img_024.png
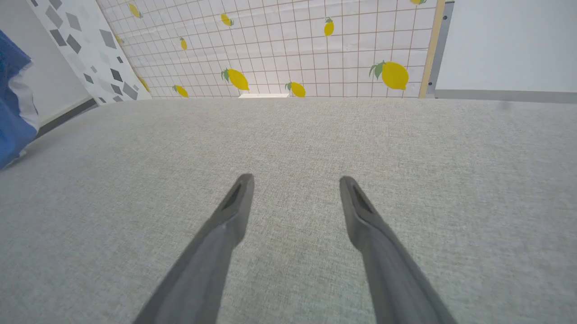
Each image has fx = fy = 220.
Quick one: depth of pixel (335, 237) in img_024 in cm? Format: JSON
{"result_cm": 13.5}
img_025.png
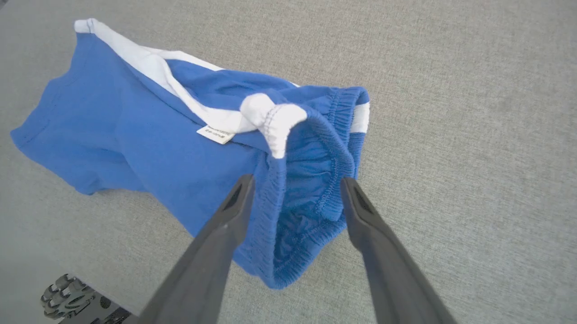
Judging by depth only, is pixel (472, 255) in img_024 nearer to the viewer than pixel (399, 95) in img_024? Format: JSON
{"result": true}
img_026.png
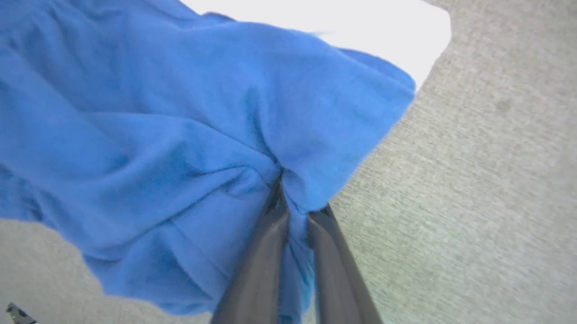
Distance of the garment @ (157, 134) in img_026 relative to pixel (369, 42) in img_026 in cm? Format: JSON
{"result_cm": 10.2}
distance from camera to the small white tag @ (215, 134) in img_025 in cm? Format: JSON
{"result_cm": 15.8}
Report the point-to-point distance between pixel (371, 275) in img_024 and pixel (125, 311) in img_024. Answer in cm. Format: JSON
{"result_cm": 13.9}
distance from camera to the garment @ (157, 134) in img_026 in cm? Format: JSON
{"result_cm": 9.3}
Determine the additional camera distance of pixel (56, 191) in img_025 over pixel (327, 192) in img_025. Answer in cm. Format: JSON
{"result_cm": 7.0}
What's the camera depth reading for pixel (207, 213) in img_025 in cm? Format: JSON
{"result_cm": 14.8}
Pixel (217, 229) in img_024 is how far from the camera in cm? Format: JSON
{"result_cm": 7.5}
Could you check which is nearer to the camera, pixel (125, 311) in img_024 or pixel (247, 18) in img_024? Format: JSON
{"result": "pixel (125, 311) in img_024"}
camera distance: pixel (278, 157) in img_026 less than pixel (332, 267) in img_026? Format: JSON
{"result": false}
